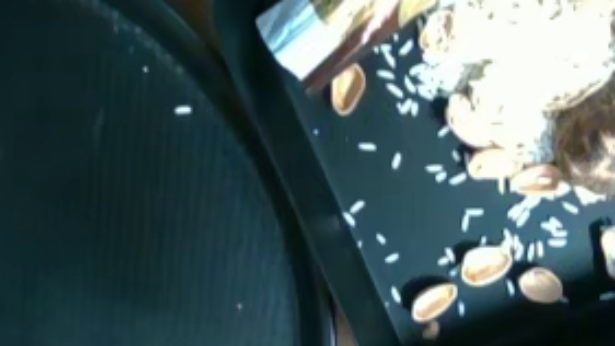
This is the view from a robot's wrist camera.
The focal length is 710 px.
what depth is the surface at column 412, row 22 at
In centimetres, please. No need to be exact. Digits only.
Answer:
27
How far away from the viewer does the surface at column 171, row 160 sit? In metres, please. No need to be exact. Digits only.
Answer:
0.29
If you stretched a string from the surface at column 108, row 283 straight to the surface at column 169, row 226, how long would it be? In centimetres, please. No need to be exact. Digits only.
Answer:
4
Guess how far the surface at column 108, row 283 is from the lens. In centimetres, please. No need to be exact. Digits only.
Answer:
30
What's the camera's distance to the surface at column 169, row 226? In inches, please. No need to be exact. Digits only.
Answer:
12
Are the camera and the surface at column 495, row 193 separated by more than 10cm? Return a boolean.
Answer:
True
